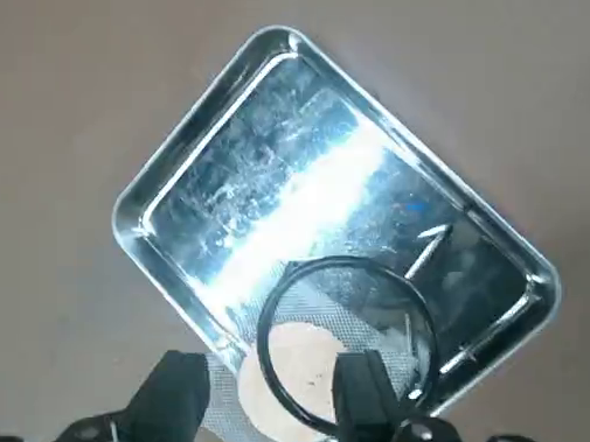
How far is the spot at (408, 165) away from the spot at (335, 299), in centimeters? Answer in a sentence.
From the spot at (408, 165) to the spot at (335, 299) it is 10.5 centimeters.

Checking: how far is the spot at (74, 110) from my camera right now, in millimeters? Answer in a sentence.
The estimated depth of the spot at (74, 110) from the camera is 374 millimeters.

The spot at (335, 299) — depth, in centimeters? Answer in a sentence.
Looking through the camera, the spot at (335, 299) is about 31.6 centimeters away.

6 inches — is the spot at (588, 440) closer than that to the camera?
No

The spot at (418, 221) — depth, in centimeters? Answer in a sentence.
The distance from the camera to the spot at (418, 221) is 29.9 centimeters.

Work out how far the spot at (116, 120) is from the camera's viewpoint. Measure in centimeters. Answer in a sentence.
The camera is separated from the spot at (116, 120) by 36.3 centimeters.

